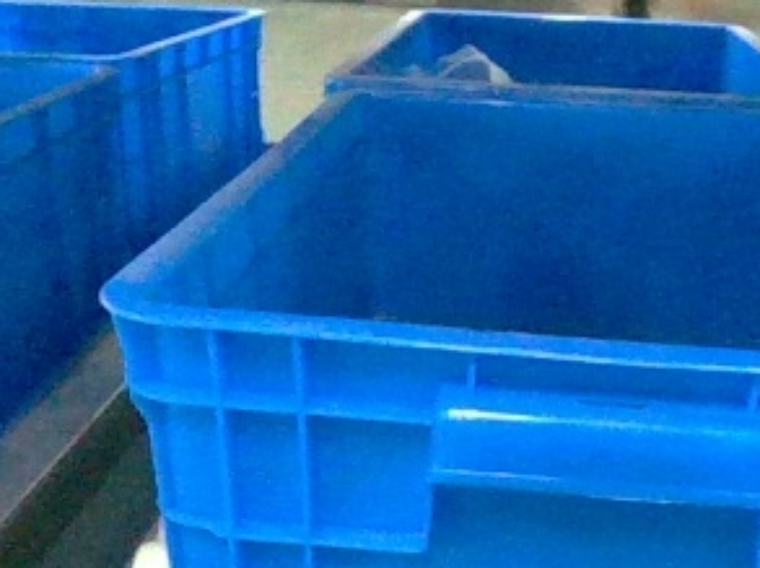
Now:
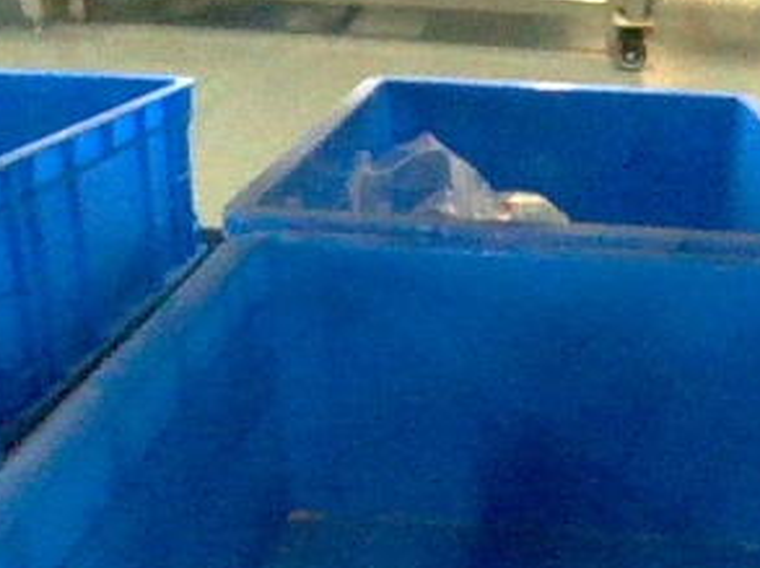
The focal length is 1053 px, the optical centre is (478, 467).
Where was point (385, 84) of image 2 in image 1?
[426, 15]
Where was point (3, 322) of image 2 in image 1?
[136, 182]
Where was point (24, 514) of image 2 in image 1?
[255, 197]
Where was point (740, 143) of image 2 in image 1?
[728, 62]
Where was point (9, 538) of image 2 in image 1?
[249, 206]
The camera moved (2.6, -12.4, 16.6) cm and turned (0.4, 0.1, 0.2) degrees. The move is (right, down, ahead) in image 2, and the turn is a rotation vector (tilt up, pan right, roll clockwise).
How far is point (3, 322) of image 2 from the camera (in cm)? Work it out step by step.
Match in image 1: (136, 182)
Lens distortion: small
Corrected for the turn = (136, 182) rotated by (-0.4, -0.1, -0.2) degrees = (134, 191)
Parallax in x = 134 − 3 = 131 px
Pixels from centre = 134 − 478 = -344 px
Depth = (focal length × move right − pixels from centre × move ahead) ÷ parallax = (1053 × 2.6 − (-344) × 16.6) ÷ 131 = (2737.8 − (-5710.4)) ÷ 131 = 8448.2 ÷ 131 = 64.5 cm
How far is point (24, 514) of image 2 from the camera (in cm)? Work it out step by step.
Match in image 1: (255, 197)
Lens distortion: small
Corrected for the turn = (255, 197) rotated by (-0.4, -0.1, -0.2) degrees = (253, 206)
Parallax in y = 206 − 514 = -308 px
Pixels from centre = 206 − 467 = -261 px
Depth = (focal length × move down − pixels from centre × move ahead) ÷ parallax = (1053 × (-12.4) − (-261) × 16.6) ÷ (-308) = (-13057.2 − (-4332.6)) ÷ (-308) = -8724.6 ÷ (-308) = 28.3 cm
